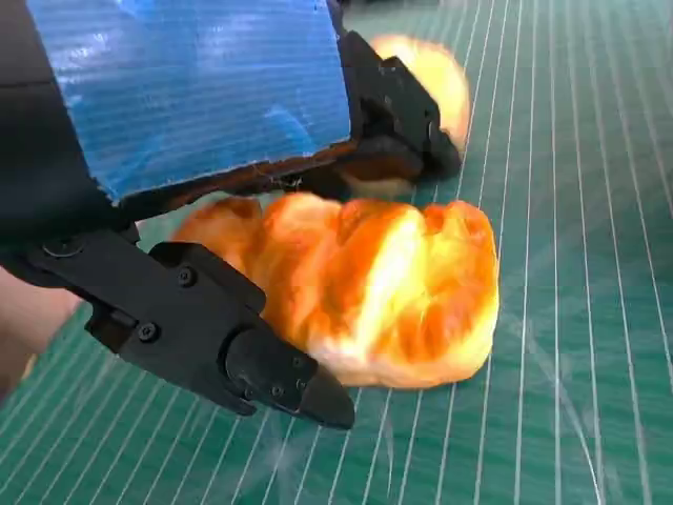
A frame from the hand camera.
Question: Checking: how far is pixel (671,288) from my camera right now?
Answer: 140 millimeters

